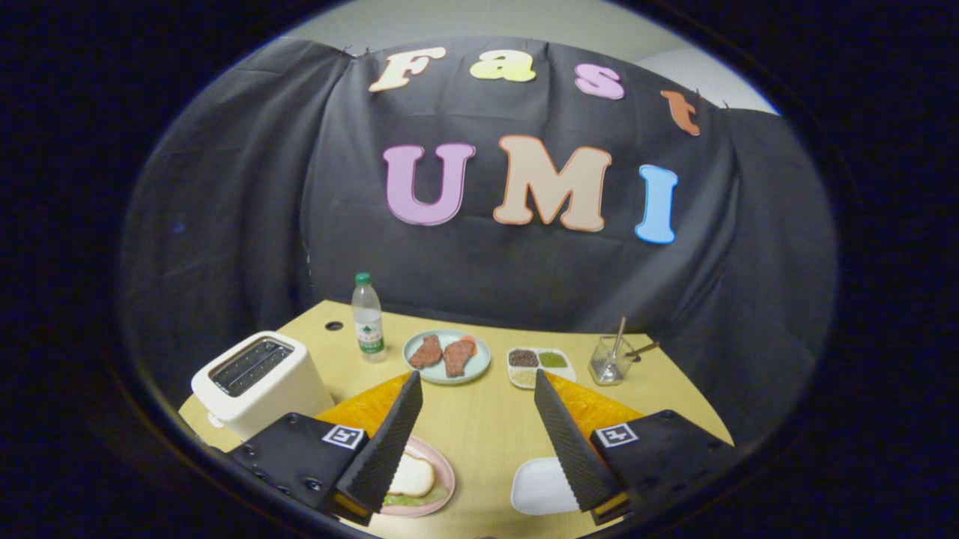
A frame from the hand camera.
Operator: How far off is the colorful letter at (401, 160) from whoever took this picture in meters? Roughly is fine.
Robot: Approx. 0.71 m
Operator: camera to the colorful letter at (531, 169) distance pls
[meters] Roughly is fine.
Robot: Approx. 0.70 m
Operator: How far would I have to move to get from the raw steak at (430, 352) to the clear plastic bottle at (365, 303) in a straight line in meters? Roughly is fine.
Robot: Approx. 0.20 m
